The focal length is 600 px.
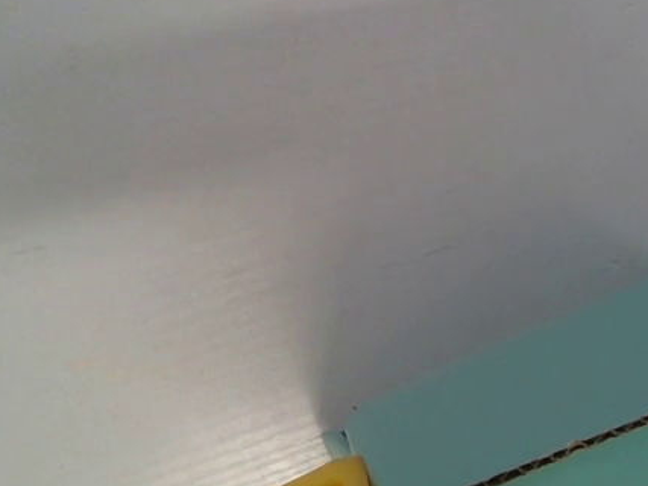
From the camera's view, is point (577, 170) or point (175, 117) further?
point (577, 170)

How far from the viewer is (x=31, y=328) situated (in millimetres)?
185

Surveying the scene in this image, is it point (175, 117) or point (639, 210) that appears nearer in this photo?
point (175, 117)

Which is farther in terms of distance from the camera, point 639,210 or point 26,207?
point 639,210

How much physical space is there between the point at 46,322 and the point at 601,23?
0.210 m

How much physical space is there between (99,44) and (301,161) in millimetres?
68

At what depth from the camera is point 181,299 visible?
7.53 inches

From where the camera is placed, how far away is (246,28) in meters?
0.187

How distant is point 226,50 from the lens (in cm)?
18.7

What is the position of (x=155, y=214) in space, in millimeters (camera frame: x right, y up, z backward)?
(-51, 8, -188)

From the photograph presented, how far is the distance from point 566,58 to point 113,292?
0.562 ft

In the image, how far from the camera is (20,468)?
188 millimetres

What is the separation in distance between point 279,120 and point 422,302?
0.254ft

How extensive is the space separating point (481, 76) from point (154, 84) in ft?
0.348

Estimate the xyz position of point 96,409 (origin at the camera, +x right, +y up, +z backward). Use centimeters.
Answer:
(-7.1, -5.2, -19.0)

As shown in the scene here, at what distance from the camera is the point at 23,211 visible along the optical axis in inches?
7.15

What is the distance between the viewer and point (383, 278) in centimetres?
20.2

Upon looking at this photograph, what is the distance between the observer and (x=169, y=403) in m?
0.194

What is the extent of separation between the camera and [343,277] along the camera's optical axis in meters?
0.199

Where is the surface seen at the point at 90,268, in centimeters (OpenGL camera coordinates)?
(-7.1, -0.8, -18.6)

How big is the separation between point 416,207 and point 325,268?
0.037 m
